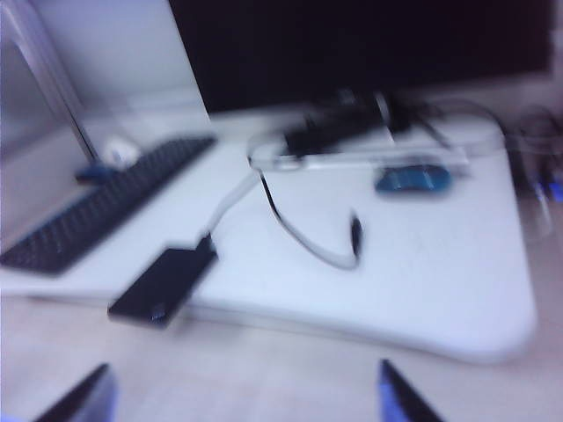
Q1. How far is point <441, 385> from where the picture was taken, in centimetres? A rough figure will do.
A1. 36 cm.

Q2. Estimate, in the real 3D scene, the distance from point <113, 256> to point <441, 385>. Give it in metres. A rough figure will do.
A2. 0.44 m.

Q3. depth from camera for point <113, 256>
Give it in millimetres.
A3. 566 mm.

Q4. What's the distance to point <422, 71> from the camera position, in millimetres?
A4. 564 mm.

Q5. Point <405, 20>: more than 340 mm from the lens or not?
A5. Yep.

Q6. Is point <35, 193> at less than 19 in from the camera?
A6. Nope.

